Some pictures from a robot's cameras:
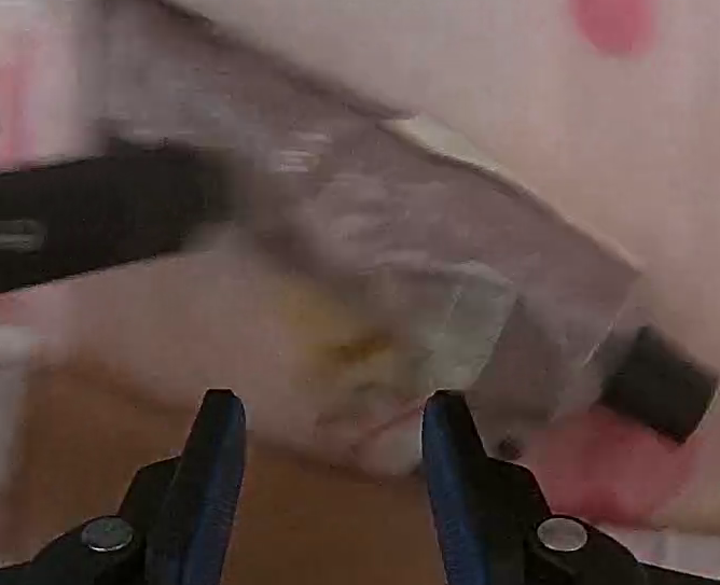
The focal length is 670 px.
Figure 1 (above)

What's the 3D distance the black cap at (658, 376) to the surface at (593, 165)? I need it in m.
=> 0.041 m
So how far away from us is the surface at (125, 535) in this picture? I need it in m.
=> 0.078 m
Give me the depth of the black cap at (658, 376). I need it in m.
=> 0.115 m
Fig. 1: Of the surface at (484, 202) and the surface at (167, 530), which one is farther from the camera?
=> the surface at (484, 202)
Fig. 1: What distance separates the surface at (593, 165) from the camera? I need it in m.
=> 0.115 m
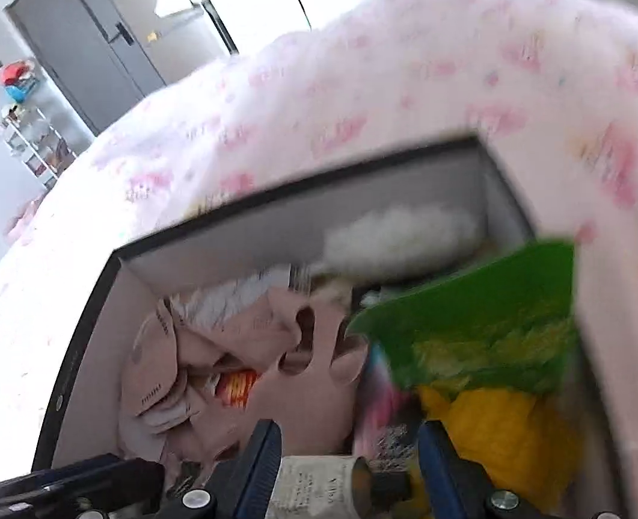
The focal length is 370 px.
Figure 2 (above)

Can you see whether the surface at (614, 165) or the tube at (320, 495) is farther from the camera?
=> the surface at (614, 165)
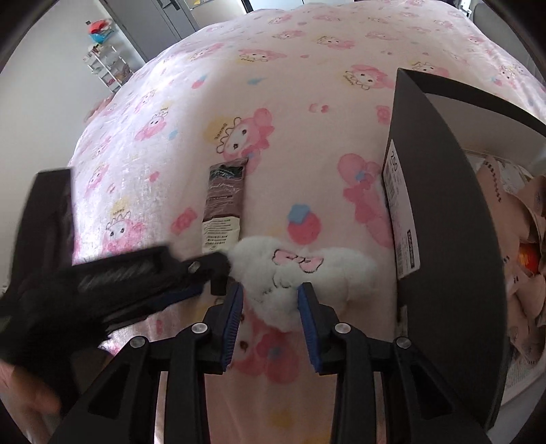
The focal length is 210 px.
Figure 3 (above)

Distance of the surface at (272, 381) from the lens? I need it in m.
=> 0.126 m
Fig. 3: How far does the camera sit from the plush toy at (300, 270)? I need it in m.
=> 0.121 m
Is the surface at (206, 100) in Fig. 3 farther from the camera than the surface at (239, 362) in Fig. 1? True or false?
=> true
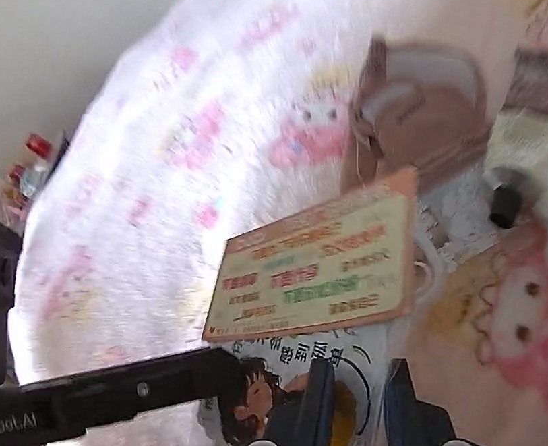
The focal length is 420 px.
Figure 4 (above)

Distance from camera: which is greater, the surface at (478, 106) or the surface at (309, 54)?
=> the surface at (309, 54)
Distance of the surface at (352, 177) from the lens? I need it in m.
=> 0.275 m
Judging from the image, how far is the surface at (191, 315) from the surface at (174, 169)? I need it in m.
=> 0.179 m
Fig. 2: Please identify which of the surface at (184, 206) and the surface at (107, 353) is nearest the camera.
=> the surface at (107, 353)
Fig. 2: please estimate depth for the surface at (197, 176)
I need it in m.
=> 0.460 m
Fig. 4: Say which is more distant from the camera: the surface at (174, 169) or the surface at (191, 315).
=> the surface at (174, 169)
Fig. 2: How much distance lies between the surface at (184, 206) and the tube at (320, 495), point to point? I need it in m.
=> 0.380 m
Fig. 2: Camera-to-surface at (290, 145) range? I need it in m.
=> 0.421 m
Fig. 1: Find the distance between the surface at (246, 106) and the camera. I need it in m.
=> 0.140 m
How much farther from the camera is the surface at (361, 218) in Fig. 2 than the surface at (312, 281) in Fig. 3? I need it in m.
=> 0.099 m
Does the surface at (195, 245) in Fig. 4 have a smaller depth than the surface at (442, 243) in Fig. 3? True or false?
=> false
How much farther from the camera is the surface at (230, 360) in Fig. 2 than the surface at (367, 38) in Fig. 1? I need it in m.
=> 0.055 m
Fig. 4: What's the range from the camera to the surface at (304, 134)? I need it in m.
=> 0.327 m
